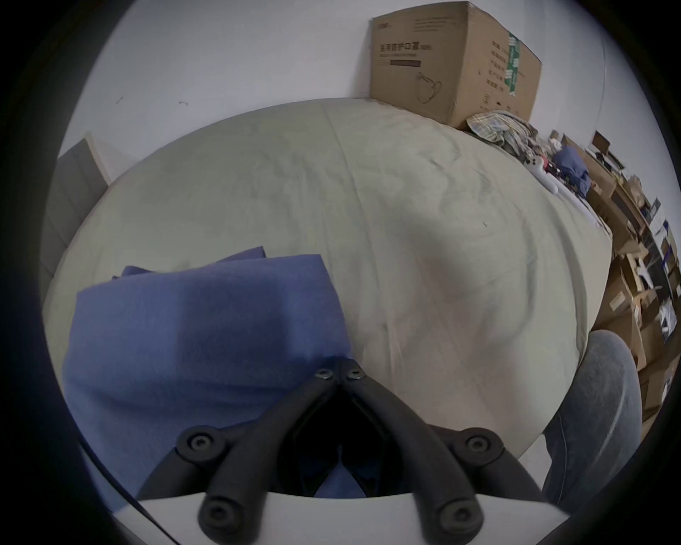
**Question:** Estimate the true distance between the spot at pixel [502, 268] and the spot at pixel [375, 188]. Give it in cm.
**Answer:** 15.4cm

**Question:** Estimate the true distance between the spot at pixel [208, 246] and the spot at pixel [200, 225]. Give it in cm.
**Answer:** 4.1cm

**Question:** Estimate the true distance between the spot at pixel [494, 275] and the spot at pixel [312, 225]. Give it in cm.
**Answer:** 16.8cm

